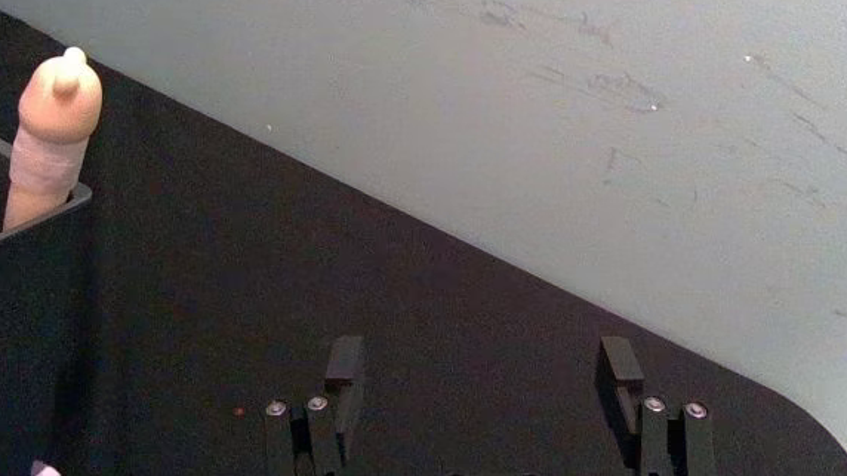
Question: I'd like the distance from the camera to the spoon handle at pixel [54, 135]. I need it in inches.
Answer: That's 5.6 inches.

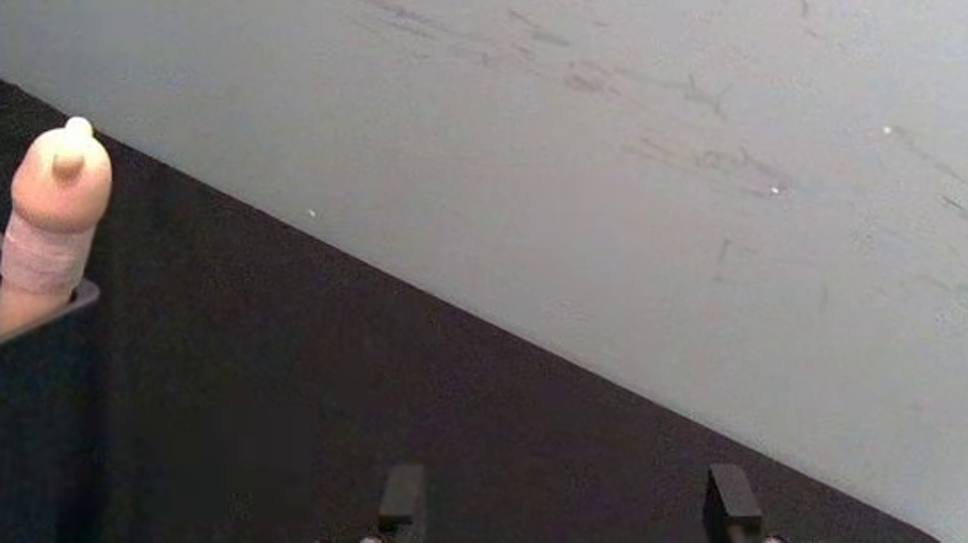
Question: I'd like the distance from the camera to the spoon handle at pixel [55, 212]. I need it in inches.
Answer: That's 5.6 inches.

